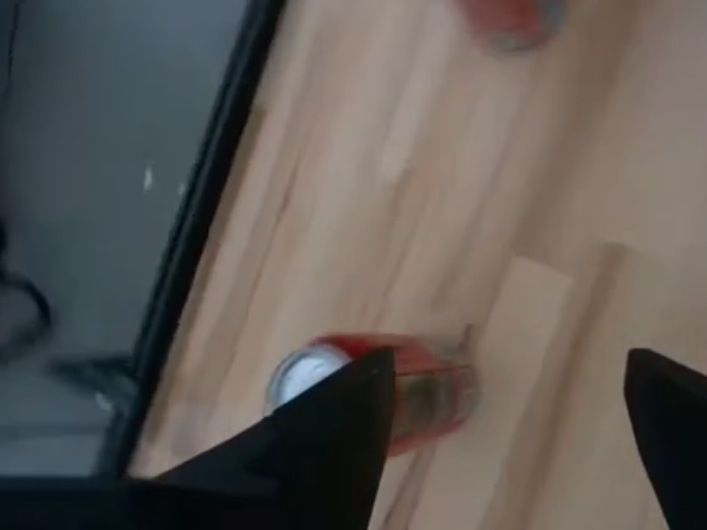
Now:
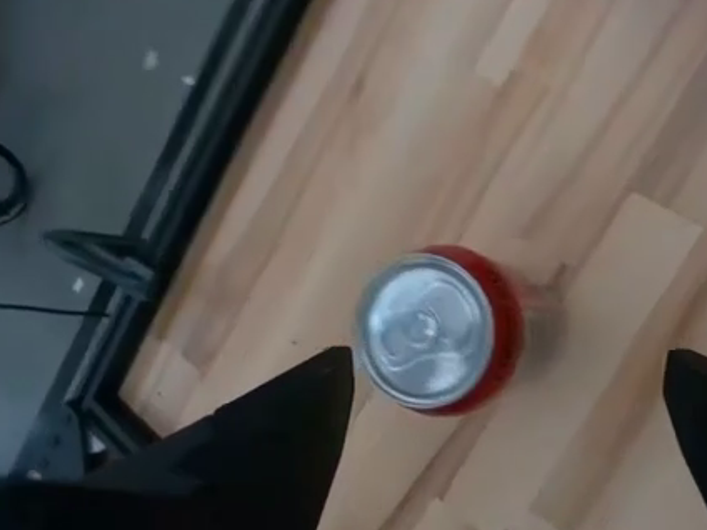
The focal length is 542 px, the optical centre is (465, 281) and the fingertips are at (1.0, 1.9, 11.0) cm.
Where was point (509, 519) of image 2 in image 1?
out of view
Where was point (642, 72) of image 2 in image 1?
[508, 151]
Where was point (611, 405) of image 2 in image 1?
[525, 441]
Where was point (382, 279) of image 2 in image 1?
[283, 371]
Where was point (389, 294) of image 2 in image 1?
[289, 382]
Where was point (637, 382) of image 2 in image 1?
[544, 417]
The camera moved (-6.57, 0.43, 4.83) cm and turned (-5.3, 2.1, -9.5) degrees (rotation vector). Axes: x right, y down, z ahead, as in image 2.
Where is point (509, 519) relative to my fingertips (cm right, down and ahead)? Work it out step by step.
Match in image 1: out of view, so can't triangulate
Depth by eye ~ 29.6 cm
Right of the camera = (x - centre x) * depth / focal length = (509 - 465) * 29.6 / 542 = 2.4 cm
Down from the camera = (y - centre y) * depth / focal length = (519 - 281) * 29.6 / 542 = 13.0 cm
Offset = (right, down, depth) - fingertips = (2.4, 13.0, 29.6) - (1.0, 1.9, 11.0) = (1.4, 11.1, 18.6) cm
Between the fingers? no
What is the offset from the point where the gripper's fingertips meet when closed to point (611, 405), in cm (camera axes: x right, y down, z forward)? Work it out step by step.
Match in image 1: (525, 441)
Lens distortion: small
Without the rotation = (525, 441) rotated by (5.3, -2.1, 9.5) degrees = (481, 393)
Shift in x = 481 - 611 = -130 px
Pixels from centre = 481 - 465 = 16 px
Depth = (focal length * move right - pixels from centre * move ahead) / shift = (542 * (-6.57) - 16 * 4.83) / (-130) = (-3560.94 - 77.28) / (-130) = -3638.22 / (-130) = 28.0 cm
Right of the camera = (x - centre x) * depth / focal length = (611 - 465) * 28.0 / 542 = 7.5 cm
Down from the camera = (y - centre y) * depth / focal length = (405 - 281) * 28.0 / 542 = 6.4 cm
Offset = (right, down, depth) - fingertips = (7.5, 6.4, 28.0) - (1.0, 1.9, 11.0) = (6.5, 4.5, 17.0) cm
Between the fingers? no
